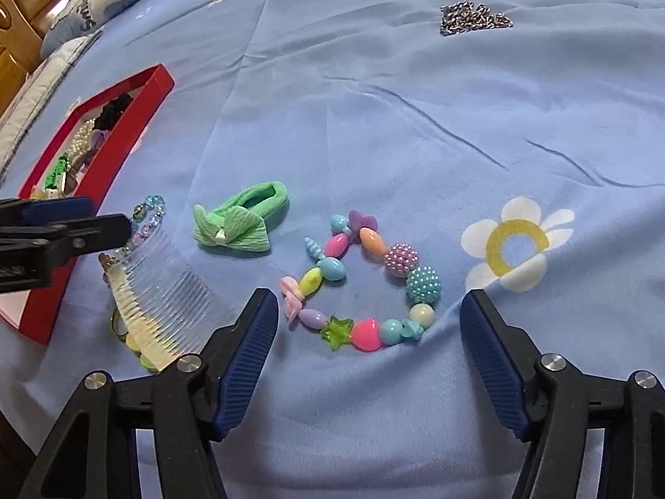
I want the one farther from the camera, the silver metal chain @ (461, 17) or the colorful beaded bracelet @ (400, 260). silver metal chain
